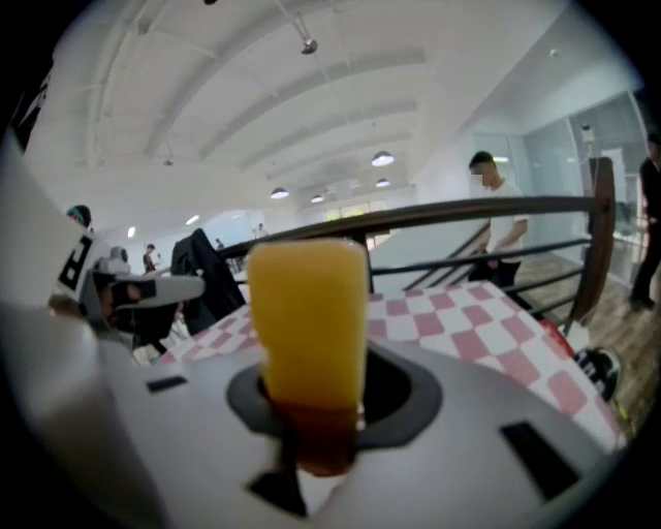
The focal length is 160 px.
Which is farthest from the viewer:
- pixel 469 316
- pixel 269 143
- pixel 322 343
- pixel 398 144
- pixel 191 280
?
pixel 398 144

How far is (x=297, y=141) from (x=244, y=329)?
4.829 meters

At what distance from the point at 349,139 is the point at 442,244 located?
14.208ft

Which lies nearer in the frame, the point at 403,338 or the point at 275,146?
the point at 403,338

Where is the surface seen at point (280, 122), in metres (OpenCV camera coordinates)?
(-1.253, -3.312, 2.851)

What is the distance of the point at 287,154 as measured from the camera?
4.252 meters

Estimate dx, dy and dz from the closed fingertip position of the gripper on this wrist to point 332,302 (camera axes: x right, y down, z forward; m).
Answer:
(0.006, -0.036, -0.043)

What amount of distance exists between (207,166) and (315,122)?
3418 millimetres

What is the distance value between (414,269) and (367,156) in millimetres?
5883

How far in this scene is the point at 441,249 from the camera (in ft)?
5.664

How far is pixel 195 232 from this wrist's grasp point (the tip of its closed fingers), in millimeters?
862

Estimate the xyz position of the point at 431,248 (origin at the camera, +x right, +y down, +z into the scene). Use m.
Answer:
(1.231, -0.172, 1.770)

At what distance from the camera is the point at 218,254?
2.247ft

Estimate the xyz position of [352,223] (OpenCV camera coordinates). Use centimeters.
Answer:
(7.2, -14.2, 56.3)

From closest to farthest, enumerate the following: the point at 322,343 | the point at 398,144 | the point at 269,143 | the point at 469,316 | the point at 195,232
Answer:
the point at 322,343 → the point at 469,316 → the point at 195,232 → the point at 269,143 → the point at 398,144

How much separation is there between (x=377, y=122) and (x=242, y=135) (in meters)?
3.475

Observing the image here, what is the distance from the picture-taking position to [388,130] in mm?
3646

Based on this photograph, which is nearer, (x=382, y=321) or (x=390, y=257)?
(x=382, y=321)

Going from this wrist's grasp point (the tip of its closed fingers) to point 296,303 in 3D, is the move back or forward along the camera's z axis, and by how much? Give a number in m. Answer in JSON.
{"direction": "back", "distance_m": 0.042}

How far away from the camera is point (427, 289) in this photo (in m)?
0.470

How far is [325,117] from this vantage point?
3013 millimetres

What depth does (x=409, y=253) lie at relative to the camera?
186.1cm

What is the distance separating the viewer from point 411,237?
1.856m

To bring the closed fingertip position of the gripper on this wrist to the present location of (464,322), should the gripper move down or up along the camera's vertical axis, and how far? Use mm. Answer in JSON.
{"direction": "down", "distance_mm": 91}

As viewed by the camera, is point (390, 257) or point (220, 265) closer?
point (220, 265)

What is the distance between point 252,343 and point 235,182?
6201 millimetres

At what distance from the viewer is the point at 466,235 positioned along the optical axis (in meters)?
1.616
